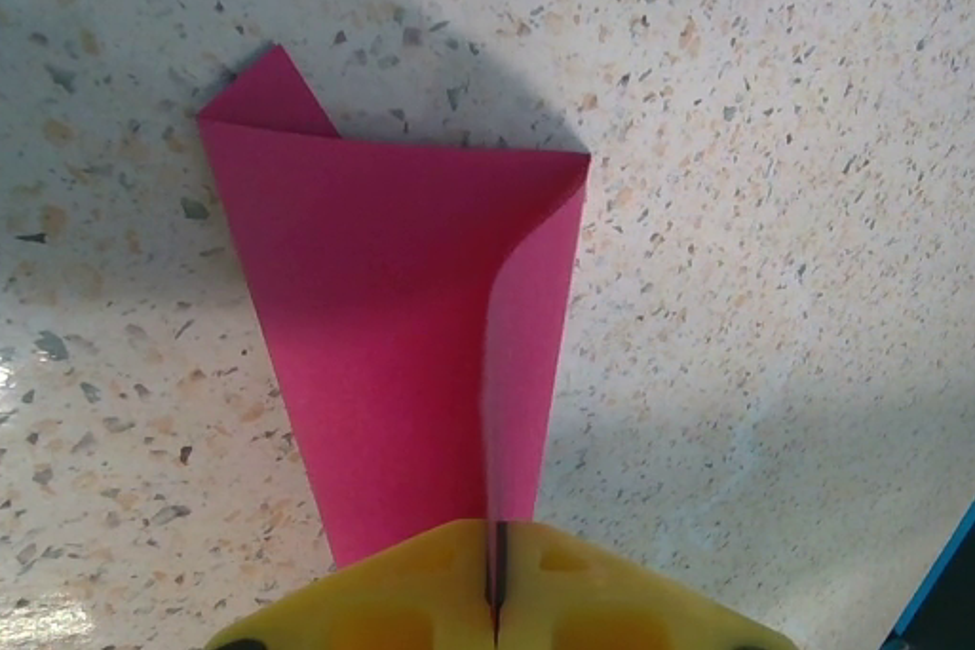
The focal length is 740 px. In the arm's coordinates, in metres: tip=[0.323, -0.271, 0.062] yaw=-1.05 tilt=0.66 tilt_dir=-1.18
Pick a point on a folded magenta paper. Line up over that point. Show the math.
Folded magenta paper: at (384, 327)
Going straight down, the gripper lands at: (332, 376)
Offset right in the picture ≈ 0.011 m
Offset up in the picture ≈ 0.007 m
Picture right, in the arm's axes = (cos(yaw), sin(yaw)) = (cos(-1.05), sin(-1.05)) = (0.498, -0.867)
Picture up, in the arm's axes = (-sin(yaw), cos(yaw)) = (0.867, 0.498)
Move = offset right * picture right + offset up * picture up = 0.011 * (0.498, -0.867) + 0.007 * (0.867, 0.498) = (0.012, -0.006) m
Goal = tip + move = (0.323, -0.271) + (0.012, -0.006) = (0.335, -0.277) m
Length of the move = sqrt(0.012^2 + (-0.006)^2) = 0.013 m
Lined up before the move (within 0.02 m)? 0.013 < 0.02, so yes
